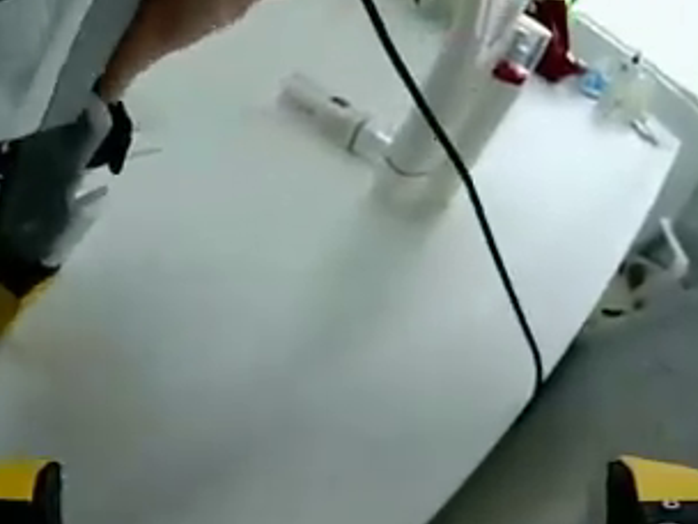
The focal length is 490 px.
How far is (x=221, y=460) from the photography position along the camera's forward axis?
0.19 metres

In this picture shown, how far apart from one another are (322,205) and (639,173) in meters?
0.76

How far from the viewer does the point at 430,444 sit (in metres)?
0.24

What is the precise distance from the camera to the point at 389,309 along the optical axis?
0.29m

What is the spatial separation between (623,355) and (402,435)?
17.9 cm

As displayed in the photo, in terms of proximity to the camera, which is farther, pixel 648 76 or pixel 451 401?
pixel 648 76

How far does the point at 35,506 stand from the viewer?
0.246 ft

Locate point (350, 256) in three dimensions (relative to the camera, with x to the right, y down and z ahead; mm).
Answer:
(1, -4, 314)

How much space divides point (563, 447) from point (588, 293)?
0.627 ft

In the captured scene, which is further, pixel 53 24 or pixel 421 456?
pixel 421 456

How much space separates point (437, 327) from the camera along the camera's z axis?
0.30 metres

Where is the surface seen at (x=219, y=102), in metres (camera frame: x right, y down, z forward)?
(-0.109, -0.135, 0.386)

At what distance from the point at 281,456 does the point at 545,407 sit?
17.7cm

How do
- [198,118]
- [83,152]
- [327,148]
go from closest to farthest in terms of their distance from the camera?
1. [83,152]
2. [198,118]
3. [327,148]

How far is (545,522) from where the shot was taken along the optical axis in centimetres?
21.9

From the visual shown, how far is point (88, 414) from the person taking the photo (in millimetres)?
180

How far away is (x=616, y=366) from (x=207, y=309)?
26.7cm

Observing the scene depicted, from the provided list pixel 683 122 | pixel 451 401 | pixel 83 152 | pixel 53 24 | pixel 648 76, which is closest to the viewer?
pixel 53 24

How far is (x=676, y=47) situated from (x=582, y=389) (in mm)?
2301

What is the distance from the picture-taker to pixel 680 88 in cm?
180.6

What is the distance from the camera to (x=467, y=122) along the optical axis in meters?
0.34

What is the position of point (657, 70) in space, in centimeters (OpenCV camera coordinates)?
(148.0, -89.7, 184.8)

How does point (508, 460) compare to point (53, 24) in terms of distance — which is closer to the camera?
point (53, 24)
